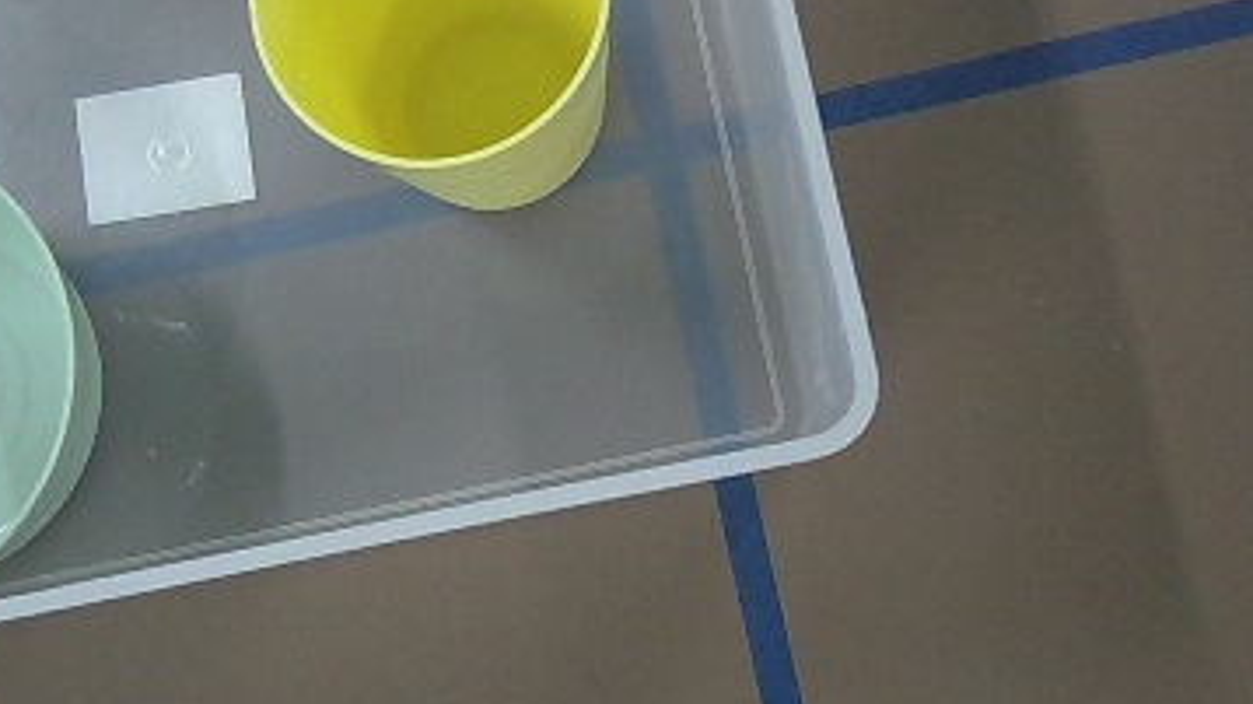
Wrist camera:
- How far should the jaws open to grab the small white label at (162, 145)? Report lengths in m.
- Around 0.044 m across.
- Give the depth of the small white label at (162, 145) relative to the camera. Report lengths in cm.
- Around 42.7 cm.
